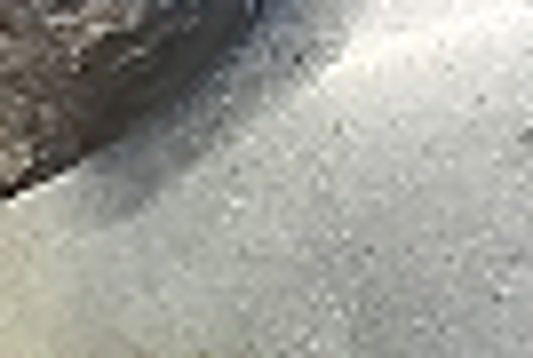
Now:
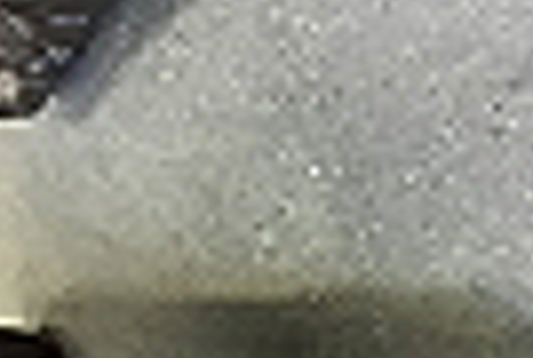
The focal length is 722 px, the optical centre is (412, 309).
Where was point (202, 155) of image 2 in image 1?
[242, 288]
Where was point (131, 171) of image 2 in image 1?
[174, 294]
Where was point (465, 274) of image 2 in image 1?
out of view
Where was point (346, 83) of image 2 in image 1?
[375, 245]
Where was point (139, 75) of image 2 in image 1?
[196, 216]
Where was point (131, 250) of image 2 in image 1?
out of view
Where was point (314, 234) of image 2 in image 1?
out of view
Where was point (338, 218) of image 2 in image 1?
[353, 352]
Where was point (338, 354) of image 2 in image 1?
out of view
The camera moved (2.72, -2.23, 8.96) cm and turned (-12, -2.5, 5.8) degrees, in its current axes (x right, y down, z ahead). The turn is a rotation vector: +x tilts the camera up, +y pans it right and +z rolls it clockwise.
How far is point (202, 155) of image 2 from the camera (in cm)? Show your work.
Match in image 1: (242, 288)
Lens distortion: small
Corrected for the turn = (242, 288) rotated by (12, 2.5, -5.8) degrees = (262, 151)
Disparity in x = 262 - 202 = 60 px
Pixels from centre = 262 - 412 = -150 px
Depth = (focal length * move right - pixels from centre * move ahead) / disparity = (722 * 2.72 - (-150) * 8.96) / 60 = (1963.84 - (-1344)) / 60 = 3307.84 / 60 = 55.1 cm
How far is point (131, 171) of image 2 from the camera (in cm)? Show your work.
Match in image 1: (174, 294)
Lens distortion: small
Corrected for the turn = (174, 294) rotated by (12, 2.5, -5.8) degrees = (195, 164)
Disparity in x = 195 - 131 = 64 px
Pixels from centre = 195 - 412 = -217 px
Depth = (focal length * move right - pixels from centre * move ahead) / disparity = (722 * 2.72 - (-217) * 8.96) / 64 = (1963.84 - (-1944.32)) / 64 = 3908.16 / 64 = 61.1 cm
